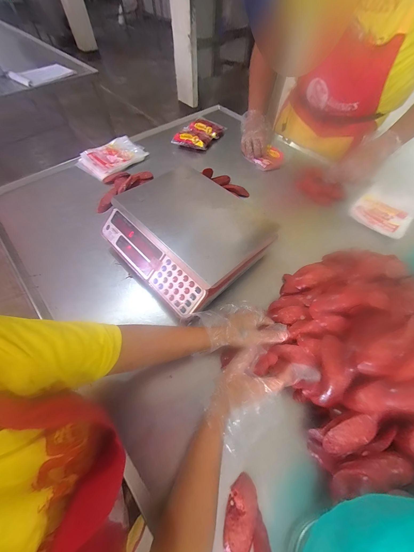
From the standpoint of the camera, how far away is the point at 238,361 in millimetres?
351

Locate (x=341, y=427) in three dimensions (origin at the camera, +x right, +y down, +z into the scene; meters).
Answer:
(0.209, 0.236, 0.317)

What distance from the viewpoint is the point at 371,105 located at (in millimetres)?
697

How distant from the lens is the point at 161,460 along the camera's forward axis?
37.2cm

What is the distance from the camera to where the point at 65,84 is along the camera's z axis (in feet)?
4.564

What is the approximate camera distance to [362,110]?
0.719 meters

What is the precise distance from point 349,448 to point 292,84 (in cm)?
131.4

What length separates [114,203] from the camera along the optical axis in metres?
0.523

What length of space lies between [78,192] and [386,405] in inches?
37.41

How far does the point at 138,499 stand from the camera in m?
0.323

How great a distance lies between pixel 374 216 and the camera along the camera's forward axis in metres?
0.648

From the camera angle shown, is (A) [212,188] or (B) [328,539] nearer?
(B) [328,539]

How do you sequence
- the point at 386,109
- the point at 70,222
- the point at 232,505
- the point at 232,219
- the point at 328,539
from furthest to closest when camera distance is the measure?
the point at 386,109
the point at 70,222
the point at 232,219
the point at 232,505
the point at 328,539

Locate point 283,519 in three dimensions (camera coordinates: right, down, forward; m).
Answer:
(0.127, 0.407, 0.340)

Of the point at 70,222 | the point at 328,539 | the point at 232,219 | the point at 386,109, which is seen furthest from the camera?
the point at 386,109

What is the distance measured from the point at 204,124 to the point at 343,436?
44.66 inches

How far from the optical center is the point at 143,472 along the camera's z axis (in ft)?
1.201

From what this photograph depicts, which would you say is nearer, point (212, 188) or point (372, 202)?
point (212, 188)

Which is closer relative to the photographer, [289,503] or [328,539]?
[328,539]

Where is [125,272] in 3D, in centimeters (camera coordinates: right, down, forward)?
(-21.8, -1.0, 54.5)

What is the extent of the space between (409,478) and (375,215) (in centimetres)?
65.9

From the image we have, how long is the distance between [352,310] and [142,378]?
0.456m

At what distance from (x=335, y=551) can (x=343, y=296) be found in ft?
1.147
